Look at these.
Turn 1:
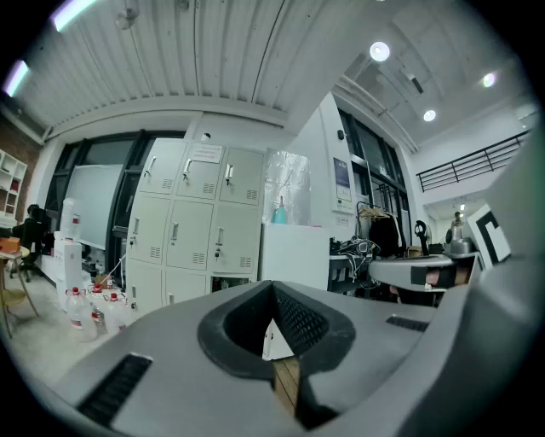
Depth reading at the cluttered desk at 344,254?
Estimated at 1.07 metres.

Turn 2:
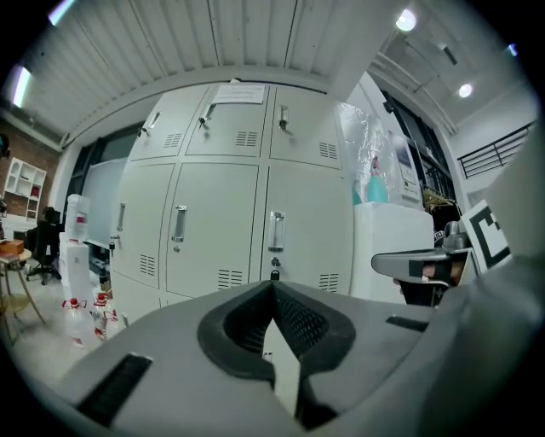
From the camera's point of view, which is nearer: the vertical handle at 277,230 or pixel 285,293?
Closer: pixel 285,293

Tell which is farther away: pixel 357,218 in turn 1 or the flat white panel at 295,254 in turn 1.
Pixel 357,218 in turn 1 is the more distant one.

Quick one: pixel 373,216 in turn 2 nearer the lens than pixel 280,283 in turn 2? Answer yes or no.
no

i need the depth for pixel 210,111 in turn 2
Around 0.39 metres.

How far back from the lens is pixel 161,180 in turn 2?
It's about 0.34 metres away.

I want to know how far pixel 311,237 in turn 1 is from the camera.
Depth: 0.89 metres.

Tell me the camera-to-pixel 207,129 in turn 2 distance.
Roughly 0.38 metres.

